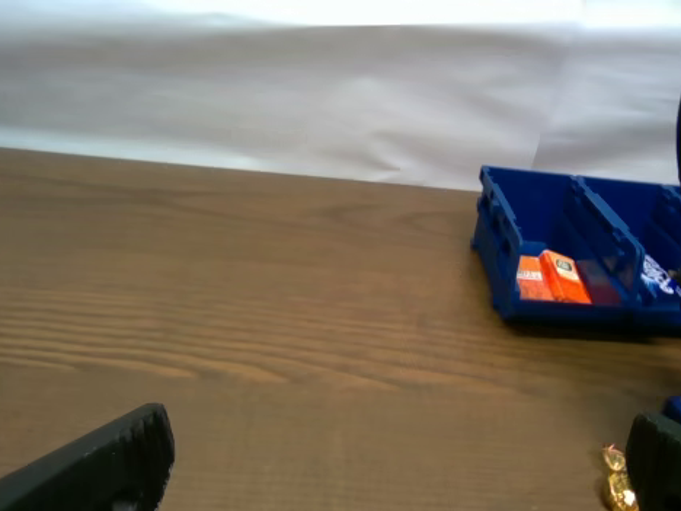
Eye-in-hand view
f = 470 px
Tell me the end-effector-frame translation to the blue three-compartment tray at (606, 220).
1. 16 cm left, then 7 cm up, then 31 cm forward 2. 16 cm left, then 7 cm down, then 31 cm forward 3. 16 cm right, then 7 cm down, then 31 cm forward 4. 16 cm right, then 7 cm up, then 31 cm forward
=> 3.
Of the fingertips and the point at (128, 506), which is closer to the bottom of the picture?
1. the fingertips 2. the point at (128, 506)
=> 2.
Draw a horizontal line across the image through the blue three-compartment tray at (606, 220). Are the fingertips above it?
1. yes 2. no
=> 2.
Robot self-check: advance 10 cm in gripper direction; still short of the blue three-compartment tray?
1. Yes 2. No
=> 1.
